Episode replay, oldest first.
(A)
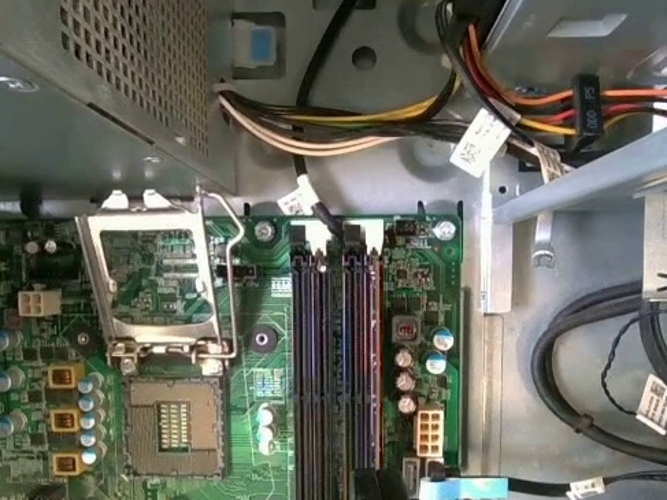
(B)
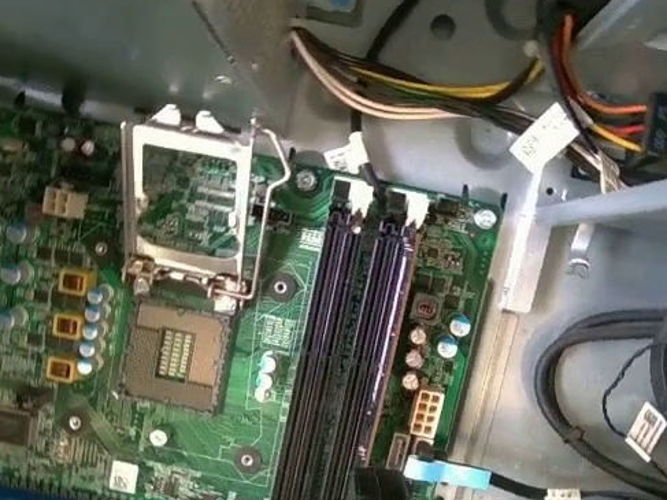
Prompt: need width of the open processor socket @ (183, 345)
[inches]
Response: That'd be about 1.6 inches.

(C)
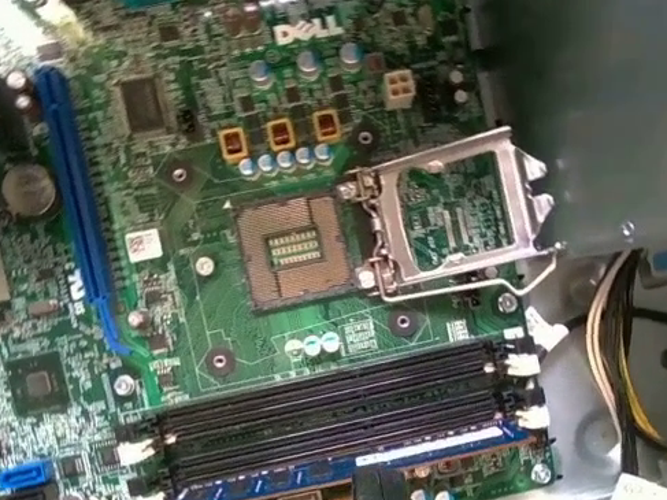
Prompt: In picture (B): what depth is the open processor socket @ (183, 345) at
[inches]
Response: Its depth is about 8.7 inches.

